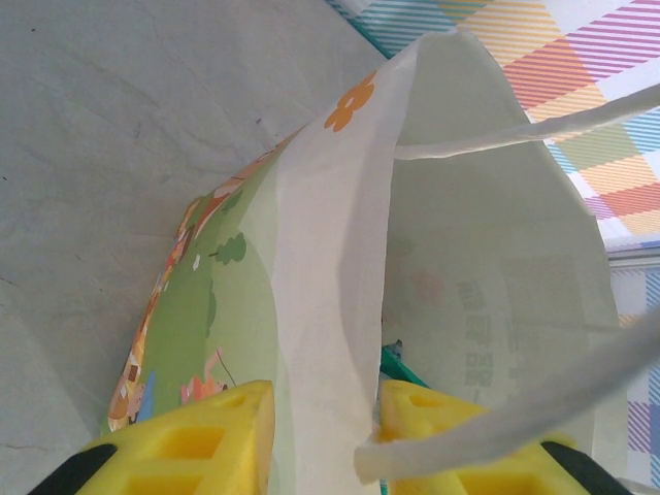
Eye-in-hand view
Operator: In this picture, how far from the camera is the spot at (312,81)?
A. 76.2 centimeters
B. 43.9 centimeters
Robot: B
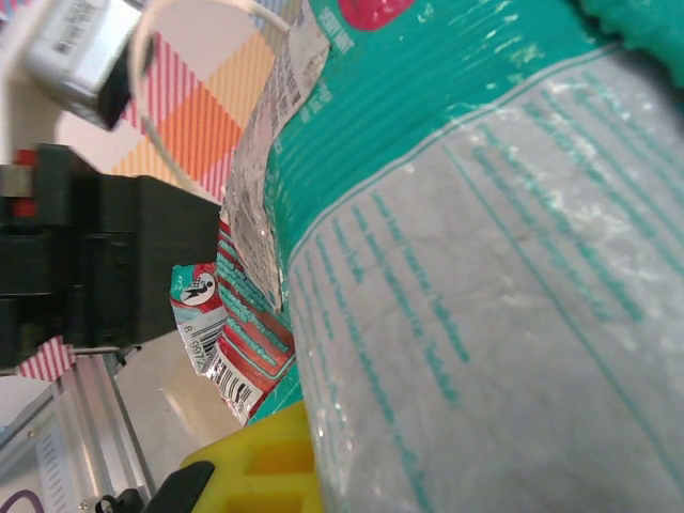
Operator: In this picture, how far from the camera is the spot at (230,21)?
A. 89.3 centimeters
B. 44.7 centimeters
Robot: B
